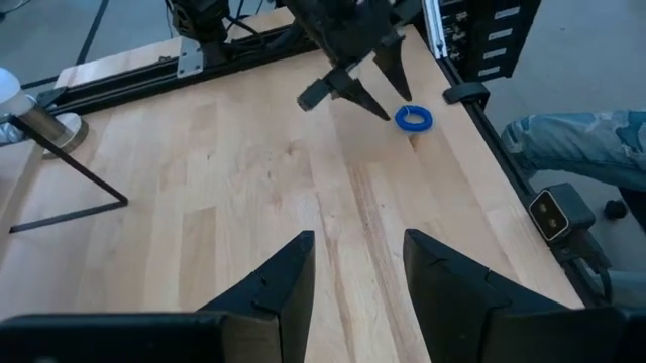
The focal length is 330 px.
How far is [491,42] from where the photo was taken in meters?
0.647

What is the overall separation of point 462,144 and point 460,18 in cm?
32.4

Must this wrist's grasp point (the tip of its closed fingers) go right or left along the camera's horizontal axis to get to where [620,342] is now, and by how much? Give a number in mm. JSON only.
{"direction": "right", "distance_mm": 23}

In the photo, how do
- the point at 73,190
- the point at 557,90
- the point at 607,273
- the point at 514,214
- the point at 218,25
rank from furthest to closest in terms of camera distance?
the point at 557,90 > the point at 218,25 > the point at 73,190 > the point at 514,214 > the point at 607,273

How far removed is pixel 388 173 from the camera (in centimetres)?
43.2

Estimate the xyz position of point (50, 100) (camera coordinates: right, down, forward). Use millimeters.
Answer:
(-534, -165, 628)

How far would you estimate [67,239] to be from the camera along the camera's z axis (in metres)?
0.468

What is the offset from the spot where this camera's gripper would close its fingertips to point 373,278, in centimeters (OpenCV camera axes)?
(4.3, 8.5, 25.2)

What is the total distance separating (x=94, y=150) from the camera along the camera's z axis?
1.850 feet

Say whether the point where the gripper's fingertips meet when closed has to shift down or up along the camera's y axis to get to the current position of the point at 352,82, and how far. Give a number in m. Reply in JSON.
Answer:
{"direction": "up", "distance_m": 0.141}

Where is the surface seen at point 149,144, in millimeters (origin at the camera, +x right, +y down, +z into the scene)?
(-295, -68, 546)

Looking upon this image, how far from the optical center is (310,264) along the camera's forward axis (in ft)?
0.297

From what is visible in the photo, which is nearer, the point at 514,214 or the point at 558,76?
the point at 514,214

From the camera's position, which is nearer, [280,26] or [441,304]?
[441,304]

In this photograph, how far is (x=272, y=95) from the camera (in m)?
0.558

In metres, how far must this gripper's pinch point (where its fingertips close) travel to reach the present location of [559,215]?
0.299

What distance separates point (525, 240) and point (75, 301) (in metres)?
0.547

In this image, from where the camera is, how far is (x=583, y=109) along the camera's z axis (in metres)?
1.436

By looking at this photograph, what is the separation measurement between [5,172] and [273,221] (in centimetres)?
28.8

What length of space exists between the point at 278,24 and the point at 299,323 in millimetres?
692

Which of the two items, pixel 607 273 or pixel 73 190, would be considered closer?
pixel 607 273

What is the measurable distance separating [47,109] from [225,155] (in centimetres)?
40.5

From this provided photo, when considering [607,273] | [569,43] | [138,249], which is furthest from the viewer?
[569,43]

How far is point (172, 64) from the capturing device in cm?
63.3

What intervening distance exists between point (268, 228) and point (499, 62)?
607mm

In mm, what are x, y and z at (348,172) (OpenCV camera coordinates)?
(31, -16, 444)

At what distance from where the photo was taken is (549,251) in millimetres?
343
